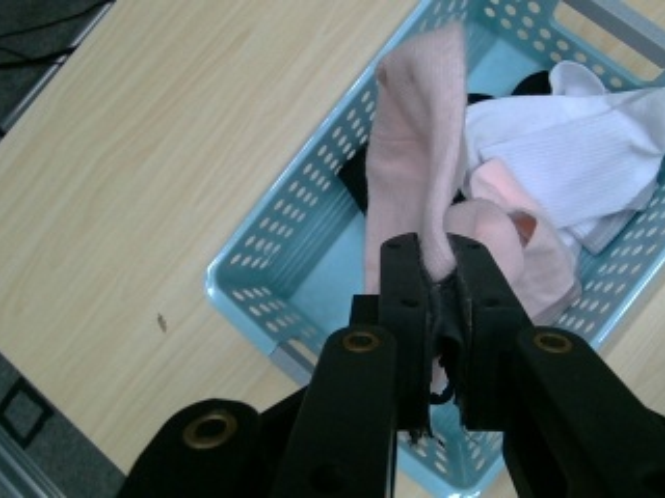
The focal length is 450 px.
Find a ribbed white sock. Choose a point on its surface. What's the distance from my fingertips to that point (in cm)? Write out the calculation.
Where the fingertips would meet: pixel (429, 279), depth ≈ 11.4 cm
Ribbed white sock: pixel (582, 146), depth ≈ 30.7 cm
Forward = object depth - fingertip depth = 30.7 - 11.4 = 19.3 cm
Right of the fingertips ≈ 12.1 cm
Down from the fingertips ≈ -7.8 cm
Straight-line distance = √(forward² + right² + down²) = √(19.3² + 12.1² + (-7.8)²) = 24.1 cm
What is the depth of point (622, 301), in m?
0.26
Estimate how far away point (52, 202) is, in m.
0.38
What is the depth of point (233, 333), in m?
0.36
